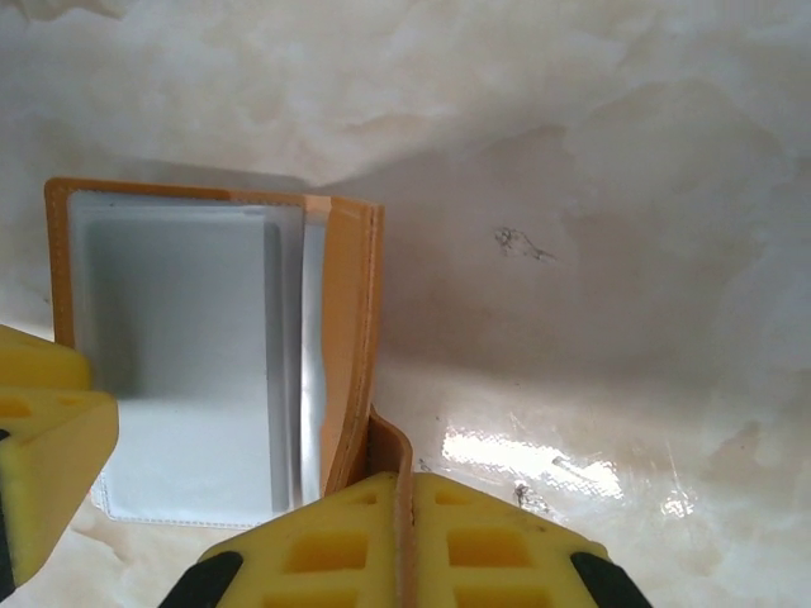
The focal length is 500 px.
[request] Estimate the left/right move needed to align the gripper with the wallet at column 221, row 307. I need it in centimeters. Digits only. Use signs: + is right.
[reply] -5.1
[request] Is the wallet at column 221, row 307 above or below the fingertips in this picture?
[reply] above
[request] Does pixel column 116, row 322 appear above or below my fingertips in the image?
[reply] above
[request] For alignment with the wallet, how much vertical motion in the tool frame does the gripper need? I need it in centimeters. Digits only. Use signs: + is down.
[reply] -1.3
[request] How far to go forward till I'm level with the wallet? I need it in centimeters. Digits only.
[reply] 5.5
